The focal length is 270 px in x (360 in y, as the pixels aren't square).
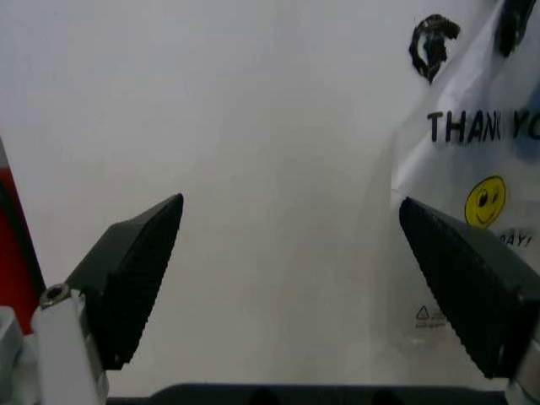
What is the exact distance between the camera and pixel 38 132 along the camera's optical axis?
1.454 ft

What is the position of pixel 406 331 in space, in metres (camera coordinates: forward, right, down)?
(0.485, 0.247, 0.169)

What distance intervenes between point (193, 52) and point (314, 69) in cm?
17.8

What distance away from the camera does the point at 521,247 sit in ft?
1.447

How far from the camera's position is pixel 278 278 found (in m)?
0.480

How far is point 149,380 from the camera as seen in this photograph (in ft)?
1.811

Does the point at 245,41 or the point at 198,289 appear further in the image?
the point at 198,289

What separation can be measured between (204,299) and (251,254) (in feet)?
0.370

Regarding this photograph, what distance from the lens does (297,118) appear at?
41.6 centimetres

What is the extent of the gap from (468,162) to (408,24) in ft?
0.563

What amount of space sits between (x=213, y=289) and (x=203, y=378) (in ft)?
0.504

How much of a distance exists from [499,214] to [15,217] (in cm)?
83.0

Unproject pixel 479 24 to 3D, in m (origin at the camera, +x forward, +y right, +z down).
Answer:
(0.375, 0.293, -0.187)

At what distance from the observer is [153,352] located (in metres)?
0.533

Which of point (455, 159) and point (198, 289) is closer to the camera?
point (455, 159)

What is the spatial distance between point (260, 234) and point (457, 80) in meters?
0.339

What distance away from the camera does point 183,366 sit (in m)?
0.538

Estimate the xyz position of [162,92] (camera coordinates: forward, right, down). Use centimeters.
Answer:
(41.7, -16.1, -12.9)

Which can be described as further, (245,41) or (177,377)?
(177,377)

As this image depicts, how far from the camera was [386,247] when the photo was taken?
1.491ft

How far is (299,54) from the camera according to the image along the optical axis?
395 millimetres
